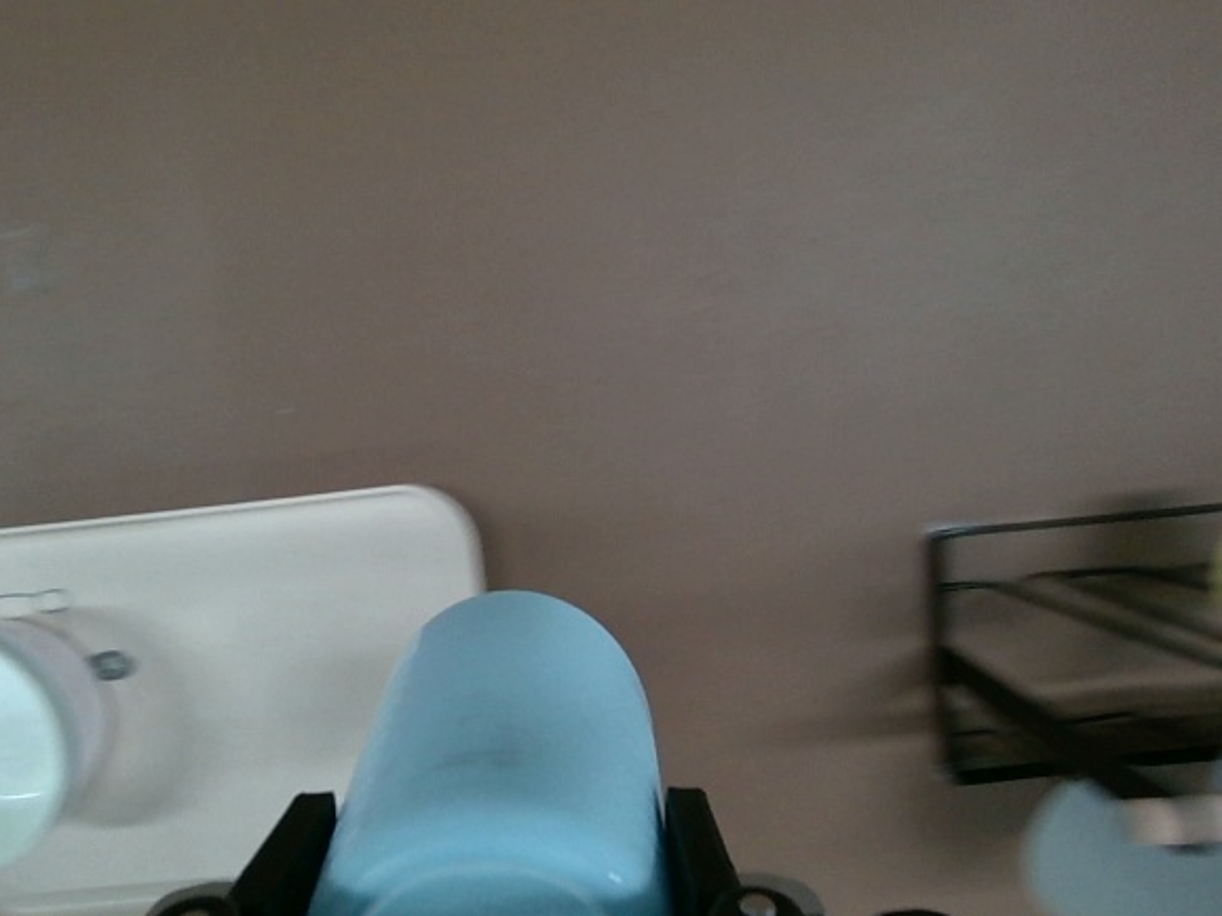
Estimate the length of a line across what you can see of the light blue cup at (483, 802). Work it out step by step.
Actual span ≈ 5.5 cm
Endpoints: (345, 802), (659, 802)
Apparent span = 659 - 345 = 314 px
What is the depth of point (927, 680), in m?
0.415
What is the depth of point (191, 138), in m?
0.389
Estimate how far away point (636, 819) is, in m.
0.133
